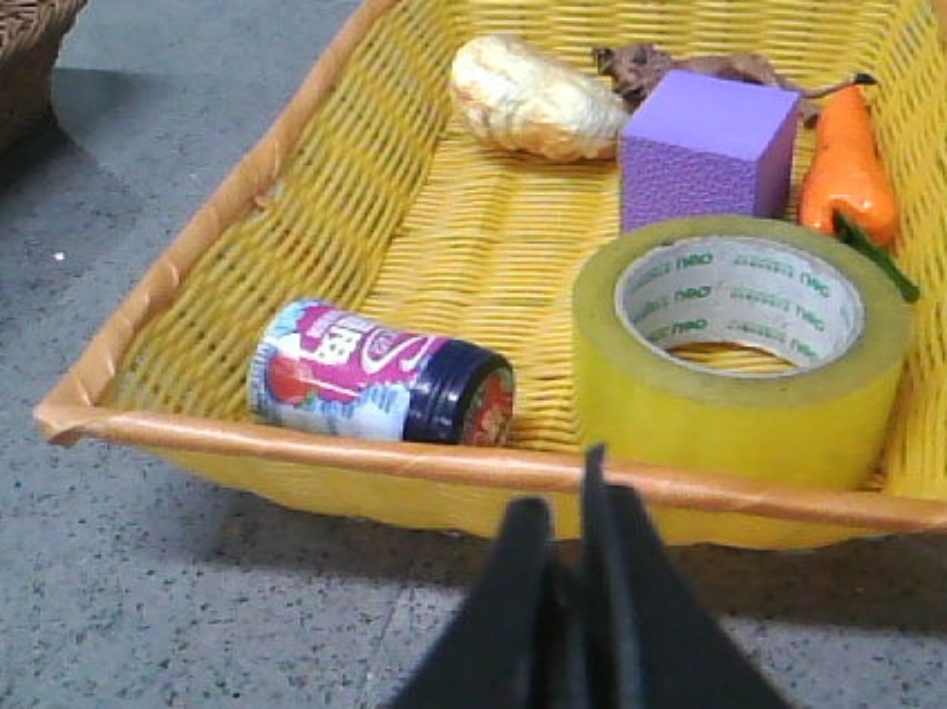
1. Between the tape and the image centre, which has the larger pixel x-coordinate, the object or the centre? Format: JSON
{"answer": "the object"}
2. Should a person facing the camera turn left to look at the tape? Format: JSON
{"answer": "yes"}
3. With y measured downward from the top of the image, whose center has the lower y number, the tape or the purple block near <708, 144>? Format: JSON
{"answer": "the purple block"}
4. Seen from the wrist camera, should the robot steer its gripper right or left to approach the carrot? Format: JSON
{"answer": "right"}
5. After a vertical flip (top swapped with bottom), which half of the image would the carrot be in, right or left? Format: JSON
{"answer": "right"}
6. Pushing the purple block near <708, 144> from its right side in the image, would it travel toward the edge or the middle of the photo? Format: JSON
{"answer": "the middle"}
